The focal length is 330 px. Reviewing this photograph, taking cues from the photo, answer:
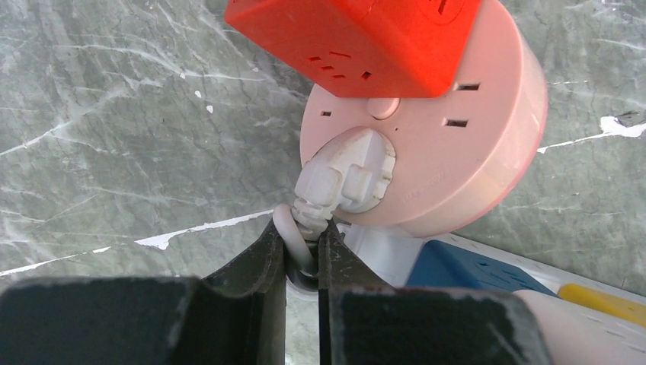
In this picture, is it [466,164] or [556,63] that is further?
[556,63]

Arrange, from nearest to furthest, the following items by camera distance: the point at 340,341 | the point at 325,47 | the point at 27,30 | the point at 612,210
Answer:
the point at 340,341 → the point at 325,47 → the point at 27,30 → the point at 612,210

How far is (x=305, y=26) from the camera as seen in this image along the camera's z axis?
3.66 inches

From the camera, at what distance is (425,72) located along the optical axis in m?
0.102

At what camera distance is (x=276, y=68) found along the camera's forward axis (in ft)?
0.625

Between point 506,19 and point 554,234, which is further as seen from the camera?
point 554,234

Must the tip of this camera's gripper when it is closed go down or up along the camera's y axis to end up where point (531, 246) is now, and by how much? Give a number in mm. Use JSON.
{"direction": "down", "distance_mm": 23}

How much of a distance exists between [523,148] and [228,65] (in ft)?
0.516

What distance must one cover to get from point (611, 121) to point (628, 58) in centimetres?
3.6

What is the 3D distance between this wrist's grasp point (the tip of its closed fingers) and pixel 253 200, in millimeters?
67

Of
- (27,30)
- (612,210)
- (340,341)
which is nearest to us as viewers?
(340,341)

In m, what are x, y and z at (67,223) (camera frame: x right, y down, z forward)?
(-0.162, 0.025, 0.207)

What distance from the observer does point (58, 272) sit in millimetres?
214

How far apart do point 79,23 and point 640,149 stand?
341 mm

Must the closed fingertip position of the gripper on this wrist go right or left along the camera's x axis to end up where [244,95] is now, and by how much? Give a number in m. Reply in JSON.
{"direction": "left", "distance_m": 0.039}

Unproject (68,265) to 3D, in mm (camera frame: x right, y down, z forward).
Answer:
(-166, 53, 213)

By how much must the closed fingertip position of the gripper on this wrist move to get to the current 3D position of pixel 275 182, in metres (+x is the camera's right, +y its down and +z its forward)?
(-0.023, -0.019, 0.054)

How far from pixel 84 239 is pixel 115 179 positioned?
47mm

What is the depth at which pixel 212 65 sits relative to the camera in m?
0.190

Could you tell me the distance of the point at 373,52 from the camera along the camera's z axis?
96 mm

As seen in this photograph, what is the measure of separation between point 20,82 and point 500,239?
1.009 ft

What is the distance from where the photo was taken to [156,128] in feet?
0.645

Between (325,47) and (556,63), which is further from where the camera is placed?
(556,63)

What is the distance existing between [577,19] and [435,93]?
0.478 feet

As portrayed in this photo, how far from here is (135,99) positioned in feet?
0.634

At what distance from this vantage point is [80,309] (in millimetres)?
33

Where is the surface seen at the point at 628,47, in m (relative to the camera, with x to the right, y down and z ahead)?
(0.177, -0.079, 0.188)
